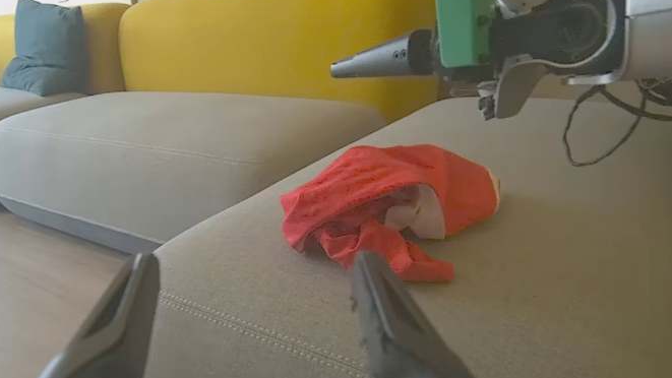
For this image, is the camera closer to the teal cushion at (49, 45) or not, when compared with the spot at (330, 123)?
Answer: no
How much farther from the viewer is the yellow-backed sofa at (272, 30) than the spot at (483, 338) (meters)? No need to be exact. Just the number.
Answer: 1.04
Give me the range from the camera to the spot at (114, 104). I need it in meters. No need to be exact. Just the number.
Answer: 1.37
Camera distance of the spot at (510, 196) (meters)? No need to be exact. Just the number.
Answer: 0.64
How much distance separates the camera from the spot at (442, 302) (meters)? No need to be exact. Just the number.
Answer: 0.44
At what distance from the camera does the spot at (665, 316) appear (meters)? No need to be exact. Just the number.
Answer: 0.44
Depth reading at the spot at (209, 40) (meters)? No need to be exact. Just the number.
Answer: 1.57
